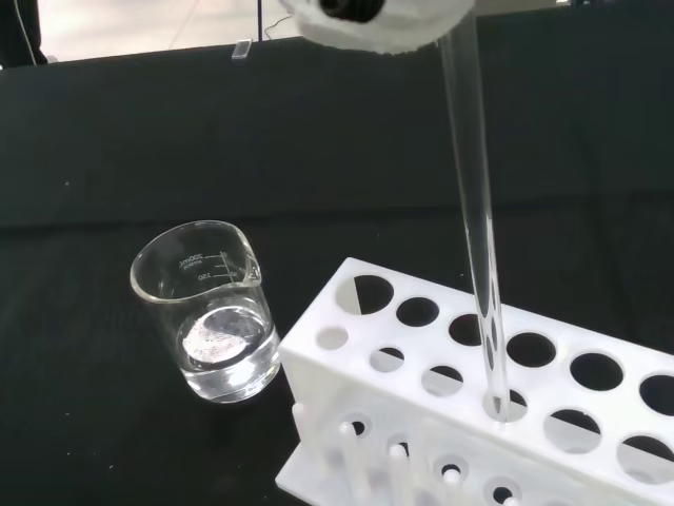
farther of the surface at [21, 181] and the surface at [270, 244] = the surface at [21, 181]
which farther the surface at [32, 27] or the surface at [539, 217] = the surface at [32, 27]
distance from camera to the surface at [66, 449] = 400 millimetres
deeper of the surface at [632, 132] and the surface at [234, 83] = the surface at [234, 83]
